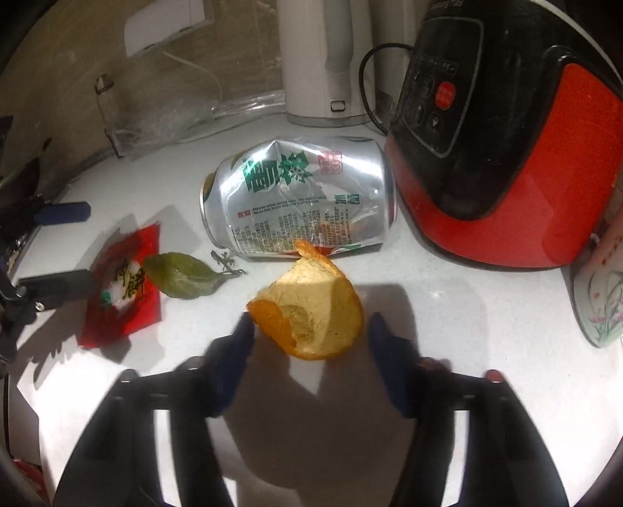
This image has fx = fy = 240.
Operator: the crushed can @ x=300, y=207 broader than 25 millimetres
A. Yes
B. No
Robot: A. Yes
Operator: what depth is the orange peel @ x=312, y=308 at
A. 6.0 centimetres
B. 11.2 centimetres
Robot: B. 11.2 centimetres
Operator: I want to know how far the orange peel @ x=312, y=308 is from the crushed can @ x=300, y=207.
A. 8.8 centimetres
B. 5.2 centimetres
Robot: B. 5.2 centimetres
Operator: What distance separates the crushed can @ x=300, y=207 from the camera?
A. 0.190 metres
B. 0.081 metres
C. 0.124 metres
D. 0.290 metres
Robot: C. 0.124 metres
